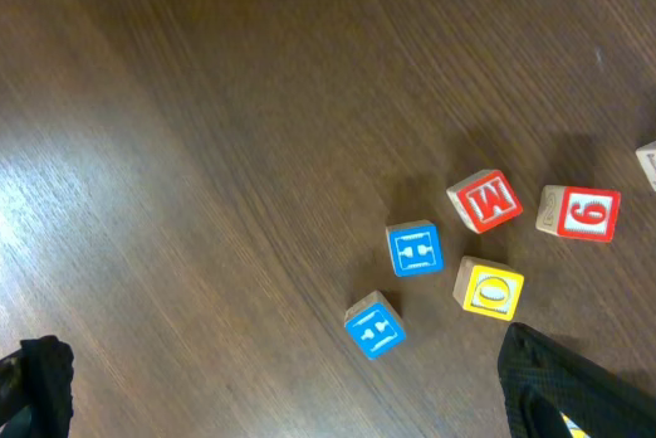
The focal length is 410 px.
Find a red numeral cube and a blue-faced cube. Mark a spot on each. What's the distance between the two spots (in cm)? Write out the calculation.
Red numeral cube: pixel (483, 198), depth ≈ 25.1 cm
Blue-faced cube: pixel (414, 241), depth ≈ 26.2 cm
Offset across the image ≈ 4.8 cm
Depth offset = 26.2 − 25.1 = 1.1 cm
Total distance = √(offset across the image² + depth offset²) = √(4.8² + 1.1²) = 4.9 cm
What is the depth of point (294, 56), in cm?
29.8
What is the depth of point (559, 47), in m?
0.26
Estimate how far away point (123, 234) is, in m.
0.34
